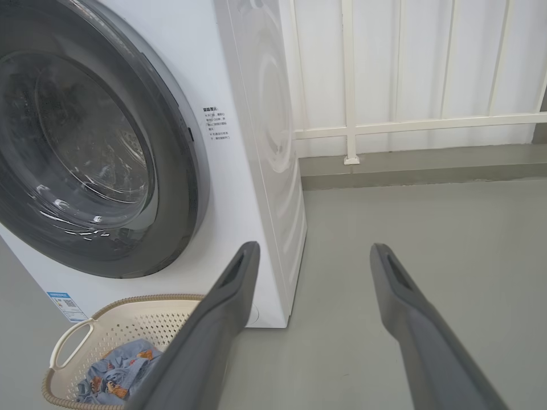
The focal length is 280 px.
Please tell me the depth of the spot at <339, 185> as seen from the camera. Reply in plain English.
About 1197 mm.
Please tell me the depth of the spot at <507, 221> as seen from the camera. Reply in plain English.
About 794 mm.
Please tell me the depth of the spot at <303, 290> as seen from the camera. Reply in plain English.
About 722 mm.
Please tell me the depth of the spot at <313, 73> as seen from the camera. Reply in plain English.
About 1157 mm.
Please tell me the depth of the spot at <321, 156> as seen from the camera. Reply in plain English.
About 1343 mm.
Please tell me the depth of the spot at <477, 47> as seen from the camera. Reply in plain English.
About 963 mm.
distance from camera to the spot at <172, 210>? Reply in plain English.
Roughly 457 mm.
